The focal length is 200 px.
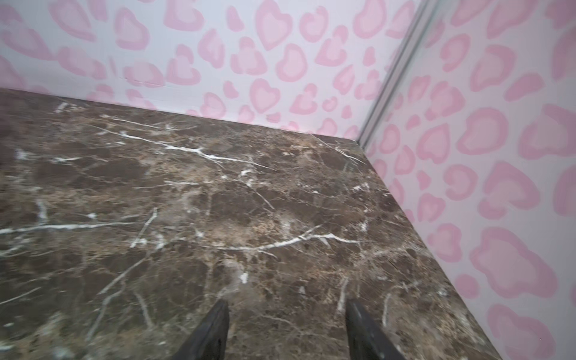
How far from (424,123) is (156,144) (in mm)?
521

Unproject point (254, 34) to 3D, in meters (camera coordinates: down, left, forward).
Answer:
(-0.273, 0.064, 0.404)

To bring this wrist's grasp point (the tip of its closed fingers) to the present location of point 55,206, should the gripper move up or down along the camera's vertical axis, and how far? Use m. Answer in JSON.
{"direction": "up", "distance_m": 0.022}

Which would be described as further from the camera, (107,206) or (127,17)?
(127,17)

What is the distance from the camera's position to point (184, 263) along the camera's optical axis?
8.79 inches

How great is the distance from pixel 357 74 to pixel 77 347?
583 millimetres

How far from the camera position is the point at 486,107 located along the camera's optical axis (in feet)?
1.047

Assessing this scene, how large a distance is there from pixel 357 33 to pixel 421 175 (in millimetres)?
309

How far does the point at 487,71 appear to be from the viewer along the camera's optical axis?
321mm

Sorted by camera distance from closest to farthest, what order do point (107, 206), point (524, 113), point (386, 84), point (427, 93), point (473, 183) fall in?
point (107, 206)
point (524, 113)
point (473, 183)
point (427, 93)
point (386, 84)

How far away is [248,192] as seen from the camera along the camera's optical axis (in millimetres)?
321

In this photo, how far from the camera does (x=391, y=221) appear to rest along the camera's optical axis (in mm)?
351

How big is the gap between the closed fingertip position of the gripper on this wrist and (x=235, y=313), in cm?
13.9

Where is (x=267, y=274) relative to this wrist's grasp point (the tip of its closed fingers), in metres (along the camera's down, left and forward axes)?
(0.052, 0.021, 0.142)

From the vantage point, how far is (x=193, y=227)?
25.7 cm

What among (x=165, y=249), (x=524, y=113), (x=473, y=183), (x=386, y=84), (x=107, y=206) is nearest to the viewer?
(x=165, y=249)

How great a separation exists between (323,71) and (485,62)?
27.9 cm

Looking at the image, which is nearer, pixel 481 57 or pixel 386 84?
pixel 481 57

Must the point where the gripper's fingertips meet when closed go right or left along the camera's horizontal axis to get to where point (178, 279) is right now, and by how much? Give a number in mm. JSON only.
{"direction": "left", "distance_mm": 112}

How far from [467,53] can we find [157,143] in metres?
0.561

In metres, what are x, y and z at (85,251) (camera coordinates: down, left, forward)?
(0.069, 0.209, 0.210)

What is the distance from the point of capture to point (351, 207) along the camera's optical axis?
1.156ft

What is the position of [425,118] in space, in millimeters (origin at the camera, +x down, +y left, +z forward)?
(-121, -289, 418)

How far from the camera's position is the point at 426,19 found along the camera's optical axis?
1.328 ft

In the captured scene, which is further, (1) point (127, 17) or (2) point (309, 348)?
(1) point (127, 17)

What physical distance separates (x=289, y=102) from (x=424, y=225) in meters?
0.386

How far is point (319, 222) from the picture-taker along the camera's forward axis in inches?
12.27
